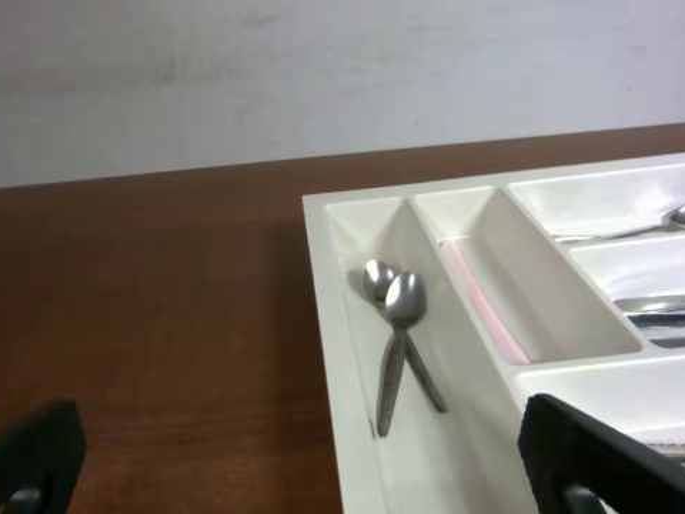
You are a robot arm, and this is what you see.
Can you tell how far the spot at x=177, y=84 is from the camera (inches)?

The camera is 22.1 in from the spot at x=177, y=84.

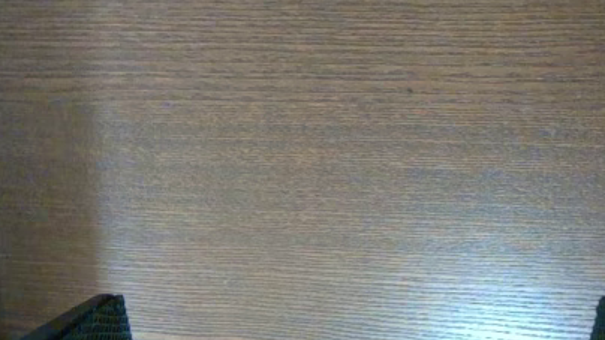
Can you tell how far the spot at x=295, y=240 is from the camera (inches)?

The camera is 11.3 in from the spot at x=295, y=240.

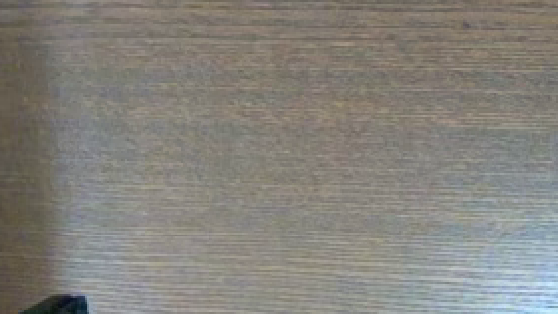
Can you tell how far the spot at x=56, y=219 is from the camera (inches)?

The camera is 12.5 in from the spot at x=56, y=219.

